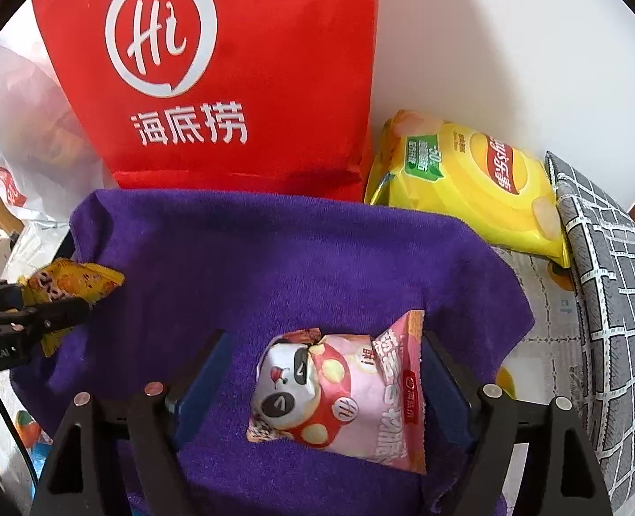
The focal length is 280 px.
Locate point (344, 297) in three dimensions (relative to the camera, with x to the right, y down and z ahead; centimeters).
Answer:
(1.7, 2.4, 16.8)

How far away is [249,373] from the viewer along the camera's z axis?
146mm

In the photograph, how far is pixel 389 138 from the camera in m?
0.193

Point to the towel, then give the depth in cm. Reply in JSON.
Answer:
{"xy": [273, 261], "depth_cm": 18.4}

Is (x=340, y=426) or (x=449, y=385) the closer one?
(x=449, y=385)

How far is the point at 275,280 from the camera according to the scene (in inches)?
6.98

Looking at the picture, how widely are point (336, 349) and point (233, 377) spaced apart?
0.075 meters

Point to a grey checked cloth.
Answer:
(621, 296)

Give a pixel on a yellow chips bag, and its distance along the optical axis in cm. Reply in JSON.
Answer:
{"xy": [474, 180], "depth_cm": 17.0}

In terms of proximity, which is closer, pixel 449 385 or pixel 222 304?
pixel 449 385

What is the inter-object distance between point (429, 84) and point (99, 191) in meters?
0.323

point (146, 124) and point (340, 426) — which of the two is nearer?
point (340, 426)

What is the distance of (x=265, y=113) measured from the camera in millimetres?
126

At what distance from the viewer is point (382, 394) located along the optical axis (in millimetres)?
97

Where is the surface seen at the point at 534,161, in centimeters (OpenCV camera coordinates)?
(20.1, -9.1, 18.4)

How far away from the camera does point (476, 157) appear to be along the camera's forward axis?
17.7cm

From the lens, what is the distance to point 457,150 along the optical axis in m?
0.178

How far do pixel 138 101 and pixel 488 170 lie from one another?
25.3 centimetres

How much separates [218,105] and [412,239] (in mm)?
139

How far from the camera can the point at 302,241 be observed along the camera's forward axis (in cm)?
18.7

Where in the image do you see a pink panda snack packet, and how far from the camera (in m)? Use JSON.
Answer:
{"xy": [345, 390], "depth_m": 0.098}
